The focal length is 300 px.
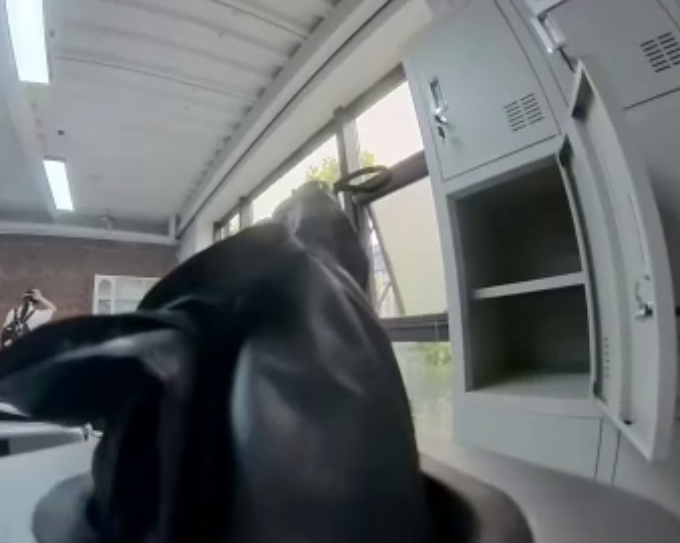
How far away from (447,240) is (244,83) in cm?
219.7

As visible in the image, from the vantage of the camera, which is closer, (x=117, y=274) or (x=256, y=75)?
(x=256, y=75)

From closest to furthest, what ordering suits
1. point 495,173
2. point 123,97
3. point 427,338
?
1. point 495,173
2. point 427,338
3. point 123,97

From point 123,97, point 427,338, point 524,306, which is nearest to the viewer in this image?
point 524,306

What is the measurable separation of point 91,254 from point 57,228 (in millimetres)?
626

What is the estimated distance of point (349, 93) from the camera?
1.95 metres

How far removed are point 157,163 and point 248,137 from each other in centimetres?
121.4

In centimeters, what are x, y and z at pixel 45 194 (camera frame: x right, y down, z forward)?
(-348.2, -97.3, 254.8)

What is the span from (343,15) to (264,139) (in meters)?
1.19

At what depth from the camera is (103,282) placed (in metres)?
3.47

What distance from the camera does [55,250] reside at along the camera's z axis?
3120 mm

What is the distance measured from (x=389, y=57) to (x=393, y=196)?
866 millimetres

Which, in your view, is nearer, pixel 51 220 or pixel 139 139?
pixel 139 139

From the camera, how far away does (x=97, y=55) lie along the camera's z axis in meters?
1.38

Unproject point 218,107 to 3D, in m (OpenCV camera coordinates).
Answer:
(-0.989, -1.412, 2.257)

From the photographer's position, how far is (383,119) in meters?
1.90

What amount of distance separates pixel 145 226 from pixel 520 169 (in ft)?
15.54

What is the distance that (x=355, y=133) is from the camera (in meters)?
2.07

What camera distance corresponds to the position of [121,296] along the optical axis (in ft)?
11.84

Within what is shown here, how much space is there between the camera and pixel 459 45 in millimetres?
634

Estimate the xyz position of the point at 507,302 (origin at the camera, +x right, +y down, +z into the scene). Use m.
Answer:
(0.467, 0.084, 0.815)

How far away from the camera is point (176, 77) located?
1815 millimetres
